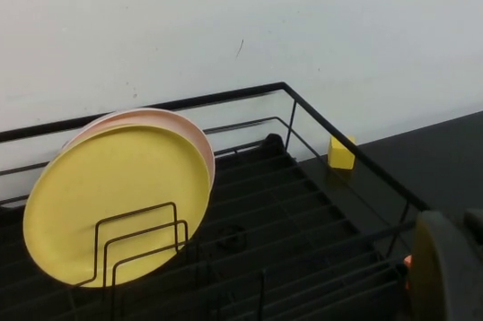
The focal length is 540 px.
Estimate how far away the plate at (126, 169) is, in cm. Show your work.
Real size ≈ 18.8 cm
Edges: (28, 250), (204, 161)
Size in the image = √((204 - 28)² + (250 - 161)²) = 197 px
Depth = focal length · real size / size in the image = 540 · 18.8 / 197 = 51.5 cm
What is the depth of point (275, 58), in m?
0.715
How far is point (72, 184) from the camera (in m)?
0.519
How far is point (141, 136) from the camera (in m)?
0.534
